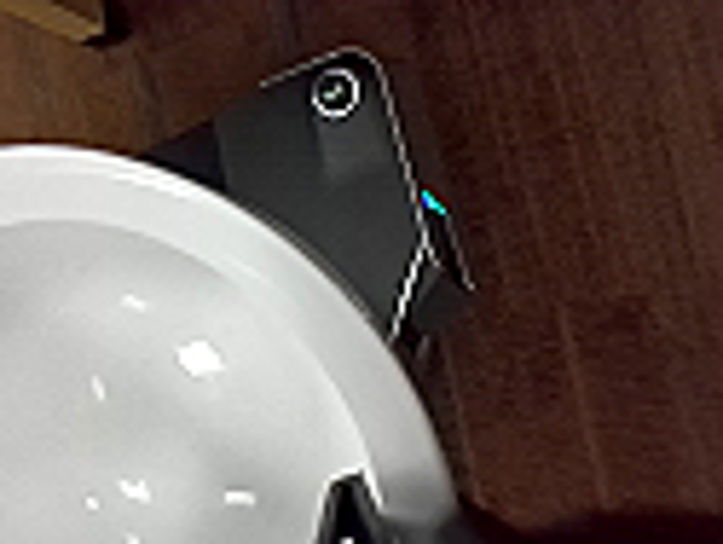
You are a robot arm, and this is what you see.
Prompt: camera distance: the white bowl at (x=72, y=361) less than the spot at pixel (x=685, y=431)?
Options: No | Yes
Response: Yes

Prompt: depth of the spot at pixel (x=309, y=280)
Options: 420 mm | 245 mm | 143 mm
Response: 143 mm

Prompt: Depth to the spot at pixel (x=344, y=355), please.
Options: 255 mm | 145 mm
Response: 145 mm

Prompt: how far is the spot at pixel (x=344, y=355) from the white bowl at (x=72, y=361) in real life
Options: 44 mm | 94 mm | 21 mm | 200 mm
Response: 94 mm

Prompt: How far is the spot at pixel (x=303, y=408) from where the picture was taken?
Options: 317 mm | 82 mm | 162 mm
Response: 162 mm

